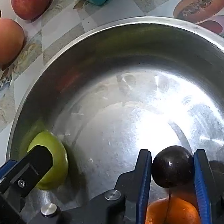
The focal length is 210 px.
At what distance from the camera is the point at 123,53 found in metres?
0.174

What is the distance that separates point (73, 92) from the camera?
20.2 centimetres

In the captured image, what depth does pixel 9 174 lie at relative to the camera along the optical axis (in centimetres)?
11.7

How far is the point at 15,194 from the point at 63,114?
0.347 ft

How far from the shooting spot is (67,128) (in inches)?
7.86

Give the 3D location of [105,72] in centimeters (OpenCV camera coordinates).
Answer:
(-0.6, -3.5, 18.7)

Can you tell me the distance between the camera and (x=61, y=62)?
0.192 m

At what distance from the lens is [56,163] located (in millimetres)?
166

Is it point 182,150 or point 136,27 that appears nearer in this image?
point 182,150

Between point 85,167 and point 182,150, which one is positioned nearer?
point 182,150

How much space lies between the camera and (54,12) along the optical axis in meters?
0.296

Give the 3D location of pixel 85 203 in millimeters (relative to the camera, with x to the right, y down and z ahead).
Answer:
(-27, 77, 168)

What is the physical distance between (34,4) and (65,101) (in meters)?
0.206

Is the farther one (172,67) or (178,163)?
(172,67)

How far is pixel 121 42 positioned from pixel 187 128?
8.8cm

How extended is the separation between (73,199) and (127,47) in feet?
0.459

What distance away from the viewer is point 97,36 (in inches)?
6.81
